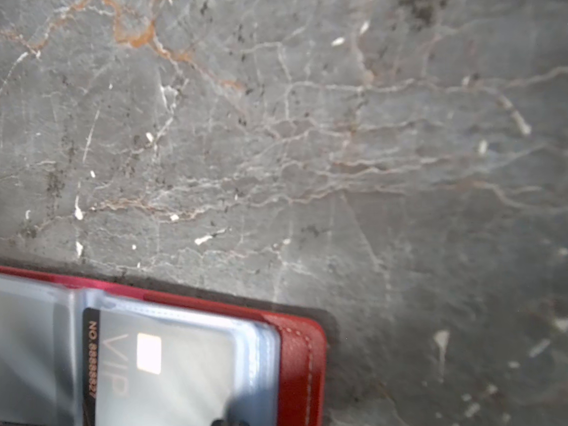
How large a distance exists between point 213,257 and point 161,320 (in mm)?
23

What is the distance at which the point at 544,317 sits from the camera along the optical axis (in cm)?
8.0

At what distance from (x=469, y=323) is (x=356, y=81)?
0.196 feet

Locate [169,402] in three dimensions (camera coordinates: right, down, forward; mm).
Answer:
(-35, 54, 95)

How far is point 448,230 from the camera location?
8.5 cm

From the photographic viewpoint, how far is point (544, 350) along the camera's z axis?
80mm

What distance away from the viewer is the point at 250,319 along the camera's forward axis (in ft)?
0.304

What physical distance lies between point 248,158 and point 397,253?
46 millimetres

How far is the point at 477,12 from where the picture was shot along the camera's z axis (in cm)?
8.3

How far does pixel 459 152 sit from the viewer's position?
8.4 cm

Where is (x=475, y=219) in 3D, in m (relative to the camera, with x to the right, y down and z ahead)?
(0.041, 0.002, 0.083)

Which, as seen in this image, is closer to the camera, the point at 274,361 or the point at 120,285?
the point at 274,361

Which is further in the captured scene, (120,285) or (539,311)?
(120,285)

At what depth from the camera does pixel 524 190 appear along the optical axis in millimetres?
81

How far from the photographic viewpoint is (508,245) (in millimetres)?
82

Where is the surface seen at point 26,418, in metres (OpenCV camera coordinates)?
(-0.101, 0.075, 0.113)

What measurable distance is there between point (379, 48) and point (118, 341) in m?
0.106

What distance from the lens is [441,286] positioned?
0.085 m

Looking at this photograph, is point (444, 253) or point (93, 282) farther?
point (93, 282)
